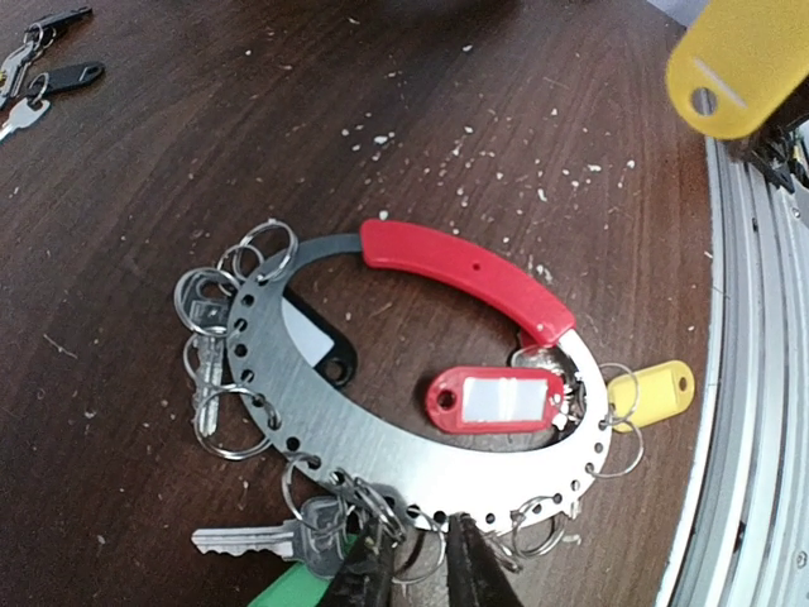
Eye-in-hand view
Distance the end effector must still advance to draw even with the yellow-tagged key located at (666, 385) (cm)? roughly 6.3 cm
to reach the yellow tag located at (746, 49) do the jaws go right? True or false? true
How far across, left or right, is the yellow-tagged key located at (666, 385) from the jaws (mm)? right 99 mm
